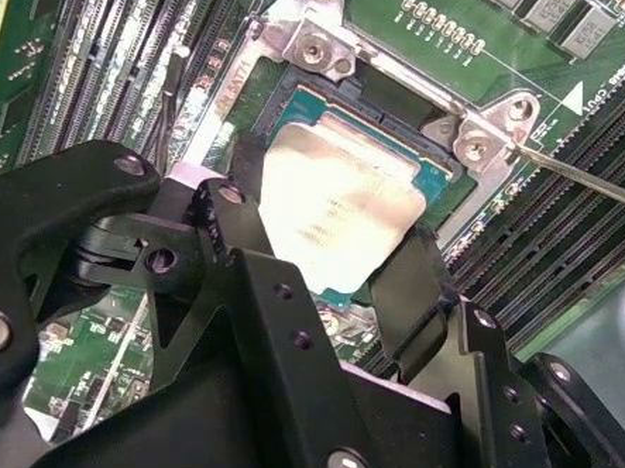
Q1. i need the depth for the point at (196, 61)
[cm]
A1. about 13.5 centimetres

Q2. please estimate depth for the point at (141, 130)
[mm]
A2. about 145 millimetres

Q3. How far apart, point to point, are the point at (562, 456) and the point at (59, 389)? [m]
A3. about 0.179 metres

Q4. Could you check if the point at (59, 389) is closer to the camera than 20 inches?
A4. yes

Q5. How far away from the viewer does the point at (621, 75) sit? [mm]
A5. about 135 millimetres

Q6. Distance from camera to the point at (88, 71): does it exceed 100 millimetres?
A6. yes

